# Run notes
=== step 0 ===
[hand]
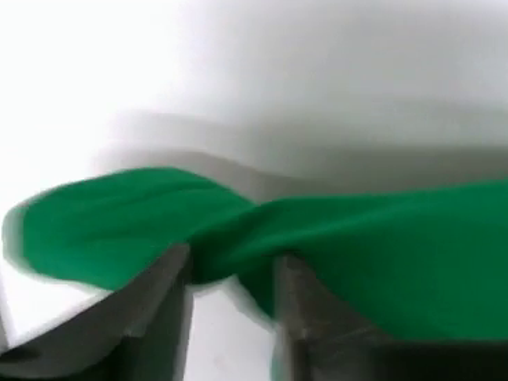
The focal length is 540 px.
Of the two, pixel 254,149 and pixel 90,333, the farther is pixel 254,149.
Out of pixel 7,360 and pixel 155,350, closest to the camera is pixel 7,360.
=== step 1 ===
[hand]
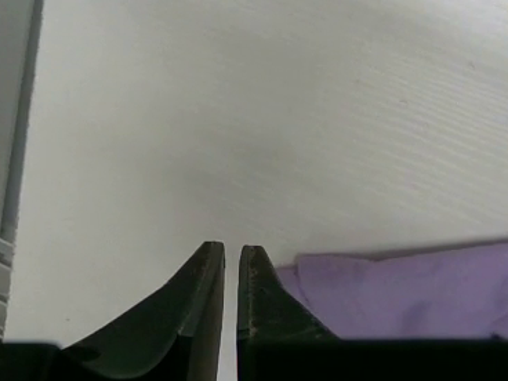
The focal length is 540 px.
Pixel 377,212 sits 22 centimetres from the camera.
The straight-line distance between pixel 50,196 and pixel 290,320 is 20 centimetres.
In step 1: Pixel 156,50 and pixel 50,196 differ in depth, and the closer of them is pixel 156,50.
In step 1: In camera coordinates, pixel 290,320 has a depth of 9 centimetres.
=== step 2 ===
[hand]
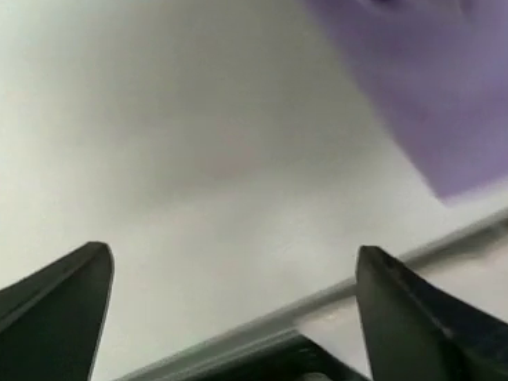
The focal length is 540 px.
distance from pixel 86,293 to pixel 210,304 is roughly 16 centimetres
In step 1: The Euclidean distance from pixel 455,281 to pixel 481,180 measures 5 centimetres.
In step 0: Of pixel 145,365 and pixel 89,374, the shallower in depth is pixel 89,374.
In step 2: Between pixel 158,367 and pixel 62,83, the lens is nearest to pixel 62,83.
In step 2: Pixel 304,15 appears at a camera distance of 17 centimetres.
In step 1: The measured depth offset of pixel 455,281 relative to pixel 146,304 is 12 centimetres.
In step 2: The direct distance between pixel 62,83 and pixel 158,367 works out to 21 centimetres.
